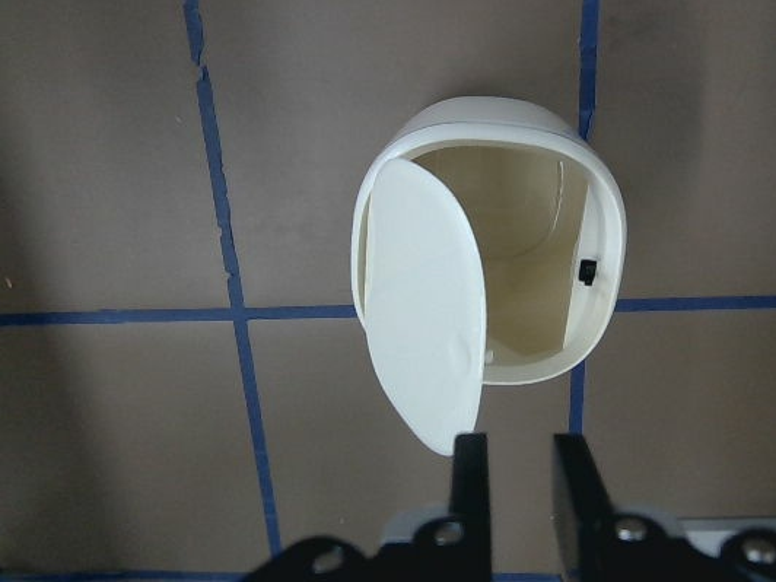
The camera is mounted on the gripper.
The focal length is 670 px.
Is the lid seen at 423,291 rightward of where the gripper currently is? No.
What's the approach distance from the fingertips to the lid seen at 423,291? 11.0 centimetres.
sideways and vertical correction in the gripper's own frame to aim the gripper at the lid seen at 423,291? 3.1 centimetres to the left, then 2.5 centimetres up.
